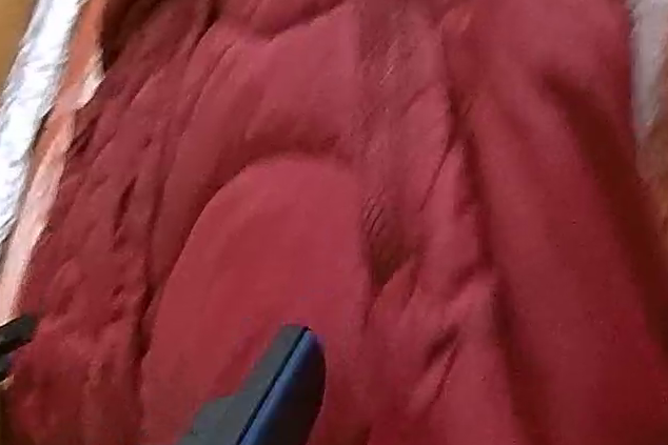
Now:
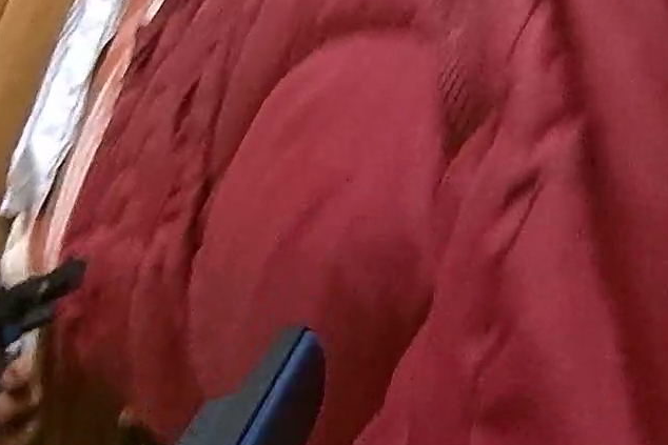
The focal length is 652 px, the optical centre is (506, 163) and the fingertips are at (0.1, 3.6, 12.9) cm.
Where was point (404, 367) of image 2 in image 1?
out of view
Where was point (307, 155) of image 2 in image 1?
[242, 277]
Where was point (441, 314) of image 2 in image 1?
out of view
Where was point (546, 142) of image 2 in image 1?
[461, 299]
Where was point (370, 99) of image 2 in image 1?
[299, 225]
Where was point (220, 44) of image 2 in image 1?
[155, 142]
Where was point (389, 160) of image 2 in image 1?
[320, 291]
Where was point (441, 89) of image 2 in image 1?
[365, 222]
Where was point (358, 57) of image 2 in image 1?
[286, 180]
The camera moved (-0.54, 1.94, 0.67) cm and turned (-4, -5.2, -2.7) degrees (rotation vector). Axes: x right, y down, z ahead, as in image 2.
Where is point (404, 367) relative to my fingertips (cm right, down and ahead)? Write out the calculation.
Match in image 1: out of view, so can't triangulate
Depth ≈ 12.2 cm
Right of the camera ≈ -2.0 cm
Down from the camera ≈ 4.0 cm
From the fingertips = (right, down, depth) - fingertips = (-2.0, 4.0, 12.2) - (0.1, 3.6, 12.9) = (-2.1, 0.4, -0.7) cm
Between the fingers? maybe
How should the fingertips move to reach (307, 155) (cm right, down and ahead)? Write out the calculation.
Match in image 1: (242, 277)
Lens distortion: too large to triangulate
Depth ≈ 16.4 cm
Right of the camera ≈ -5.2 cm
Down from the camera ≈ -0.2 cm
From the fingertips = (right, down, depth) - fingertips = (-5.2, -0.2, 16.4) - (0.1, 3.6, 12.9) = (-5.3, -3.8, 3.5) cm
Between the fingers? no
